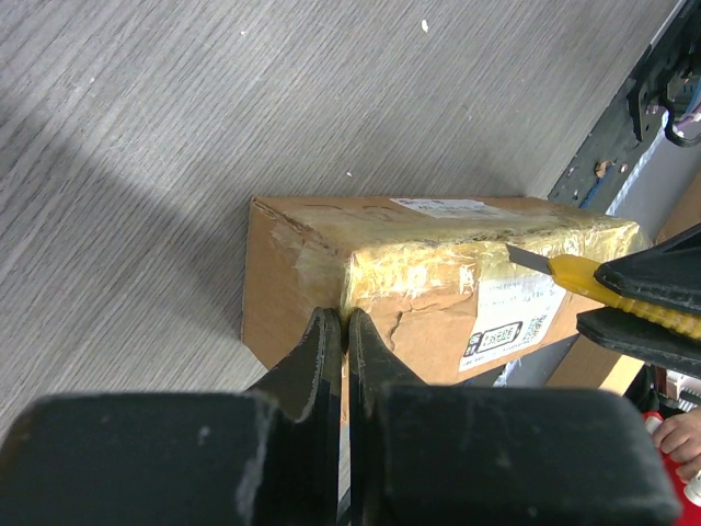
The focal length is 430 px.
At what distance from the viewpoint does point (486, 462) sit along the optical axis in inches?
1.21

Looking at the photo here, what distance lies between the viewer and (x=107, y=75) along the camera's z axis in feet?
0.45

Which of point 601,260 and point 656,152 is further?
point 656,152

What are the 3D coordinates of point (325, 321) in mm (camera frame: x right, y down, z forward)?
(-8, 16, 126)

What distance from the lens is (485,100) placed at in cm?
25.5

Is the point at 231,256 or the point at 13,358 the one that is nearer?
the point at 13,358

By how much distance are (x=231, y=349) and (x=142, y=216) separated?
7.6 cm

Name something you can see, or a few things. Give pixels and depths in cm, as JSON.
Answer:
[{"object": "yellow knife", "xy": [578, 281], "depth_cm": 15.3}, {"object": "white label", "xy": [506, 318], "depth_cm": 20.2}]

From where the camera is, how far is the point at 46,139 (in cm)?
13.2

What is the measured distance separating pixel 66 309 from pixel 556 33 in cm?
31.3

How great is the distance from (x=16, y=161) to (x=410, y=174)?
173 millimetres

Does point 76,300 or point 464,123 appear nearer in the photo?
point 76,300

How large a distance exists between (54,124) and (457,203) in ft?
0.62

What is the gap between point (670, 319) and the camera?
137 mm

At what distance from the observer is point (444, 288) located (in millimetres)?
164

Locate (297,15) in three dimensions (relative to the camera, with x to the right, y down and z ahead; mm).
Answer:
(-21, -98, 167)

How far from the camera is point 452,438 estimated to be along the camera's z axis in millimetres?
32

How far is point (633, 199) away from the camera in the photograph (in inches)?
18.14
